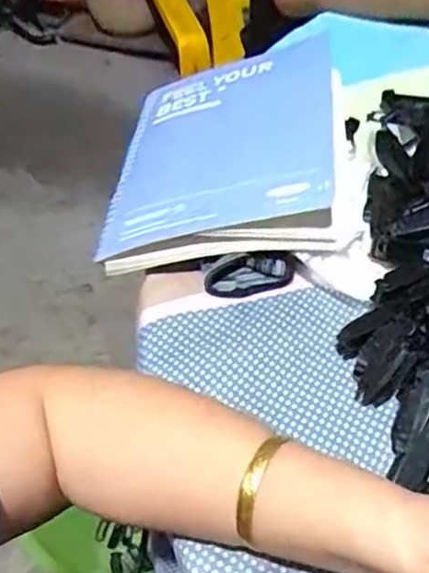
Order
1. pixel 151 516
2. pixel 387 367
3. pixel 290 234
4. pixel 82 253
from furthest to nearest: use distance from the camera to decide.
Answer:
pixel 82 253, pixel 290 234, pixel 387 367, pixel 151 516

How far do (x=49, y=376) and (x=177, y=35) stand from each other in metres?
1.013

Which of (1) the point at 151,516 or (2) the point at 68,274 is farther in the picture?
(2) the point at 68,274

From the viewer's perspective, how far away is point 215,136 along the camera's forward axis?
544mm

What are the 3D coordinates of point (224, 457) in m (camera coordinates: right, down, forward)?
(0.005, 0.085, 0.297)

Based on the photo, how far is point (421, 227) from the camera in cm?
43.2

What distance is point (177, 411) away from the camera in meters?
0.312

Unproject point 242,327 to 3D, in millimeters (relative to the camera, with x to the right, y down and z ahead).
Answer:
(19, 28, 409)

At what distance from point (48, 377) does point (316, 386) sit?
0.516 feet

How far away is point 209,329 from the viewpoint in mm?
411

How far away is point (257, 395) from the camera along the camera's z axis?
375 millimetres

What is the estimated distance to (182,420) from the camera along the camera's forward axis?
0.309m

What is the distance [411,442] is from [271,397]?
91mm

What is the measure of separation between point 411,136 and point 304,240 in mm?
136

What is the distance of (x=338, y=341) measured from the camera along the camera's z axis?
39.4 cm

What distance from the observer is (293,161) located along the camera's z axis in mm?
563

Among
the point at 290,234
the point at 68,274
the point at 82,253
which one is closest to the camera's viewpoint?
the point at 290,234

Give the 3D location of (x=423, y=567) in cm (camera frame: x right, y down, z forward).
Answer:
(7.7, 10.4, 20.8)

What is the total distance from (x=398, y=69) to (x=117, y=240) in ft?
1.162

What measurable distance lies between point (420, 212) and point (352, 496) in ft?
0.848

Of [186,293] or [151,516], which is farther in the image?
[186,293]

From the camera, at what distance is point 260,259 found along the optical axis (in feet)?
1.398

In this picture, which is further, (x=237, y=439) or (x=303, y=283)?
(x=303, y=283)
